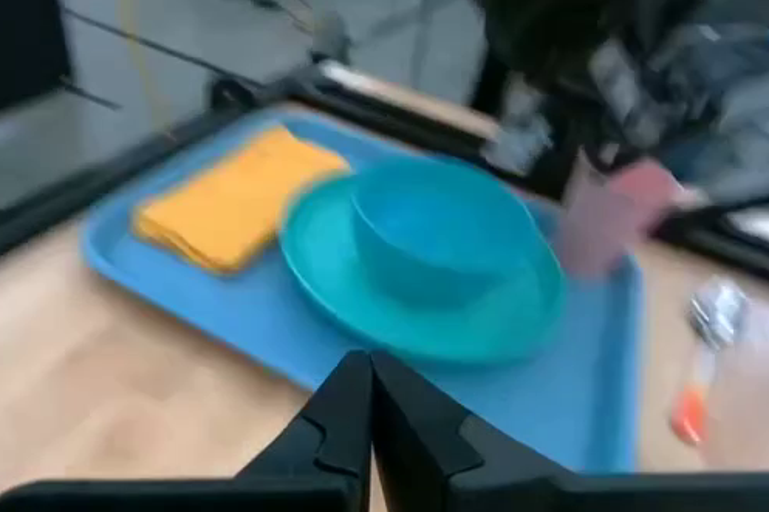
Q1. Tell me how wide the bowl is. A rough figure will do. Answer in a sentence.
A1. Side to side, the width of the bowl is about 14 centimeters.

